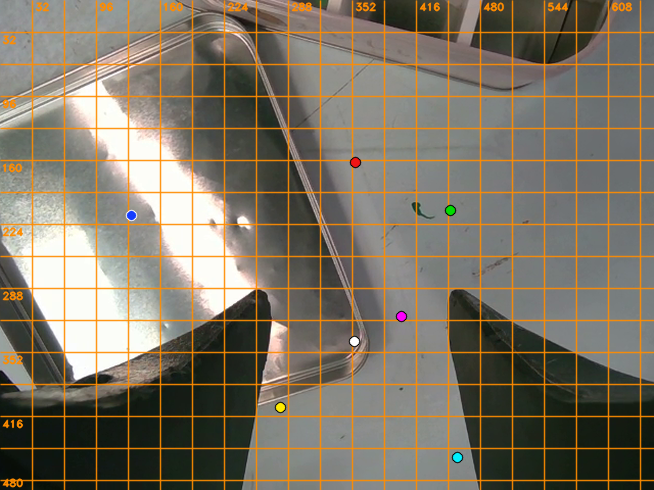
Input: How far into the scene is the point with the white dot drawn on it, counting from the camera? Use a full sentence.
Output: From the lens, the point with the white dot drawn on it is about 23.4 cm away.
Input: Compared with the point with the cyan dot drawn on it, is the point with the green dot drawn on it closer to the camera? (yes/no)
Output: yes
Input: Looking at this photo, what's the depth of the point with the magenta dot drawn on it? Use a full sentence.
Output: From the lens, the point with the magenta dot drawn on it is about 22.8 cm away.
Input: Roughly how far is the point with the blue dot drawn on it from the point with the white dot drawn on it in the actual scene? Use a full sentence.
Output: The point with the blue dot drawn on it and the point with the white dot drawn on it sit about 13.3 cm from each other.
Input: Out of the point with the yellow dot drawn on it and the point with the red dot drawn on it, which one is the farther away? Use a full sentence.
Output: Of the point with the yellow dot drawn on it and the point with the red dot drawn on it, the more remote from the camera is the point with the yellow dot drawn on it.
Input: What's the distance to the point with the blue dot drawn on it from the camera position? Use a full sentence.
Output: The z-distance from the camera to the point with the blue dot drawn on it is 23.4 cm.
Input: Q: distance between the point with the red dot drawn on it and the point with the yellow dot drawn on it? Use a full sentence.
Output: Measured point to point, the point with the red dot drawn on it and the point with the yellow dot drawn on it are 14.3 cm apart.
